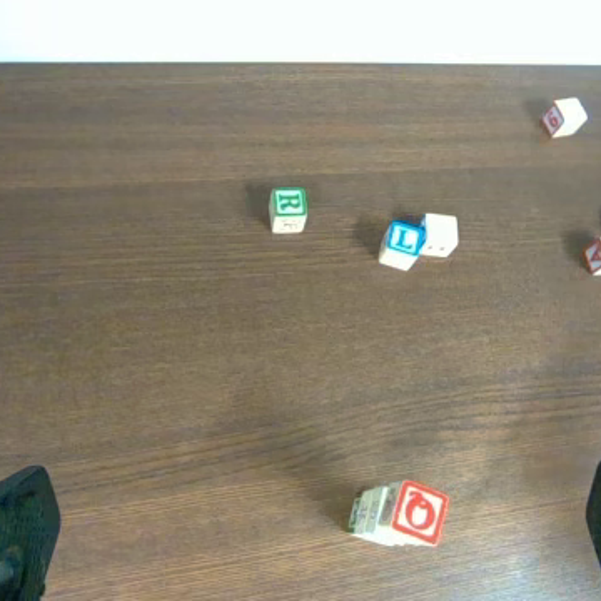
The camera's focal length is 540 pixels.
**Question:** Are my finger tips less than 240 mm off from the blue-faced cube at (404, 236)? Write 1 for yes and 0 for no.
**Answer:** 0

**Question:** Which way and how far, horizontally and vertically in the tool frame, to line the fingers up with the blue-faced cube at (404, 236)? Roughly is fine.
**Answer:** right by 71 mm / down by 93 mm

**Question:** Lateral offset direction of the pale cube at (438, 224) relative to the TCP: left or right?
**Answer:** right

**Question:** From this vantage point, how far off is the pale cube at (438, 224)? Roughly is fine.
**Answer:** ~512 mm

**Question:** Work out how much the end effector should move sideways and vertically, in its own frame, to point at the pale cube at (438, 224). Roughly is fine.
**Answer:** right by 104 mm / down by 87 mm

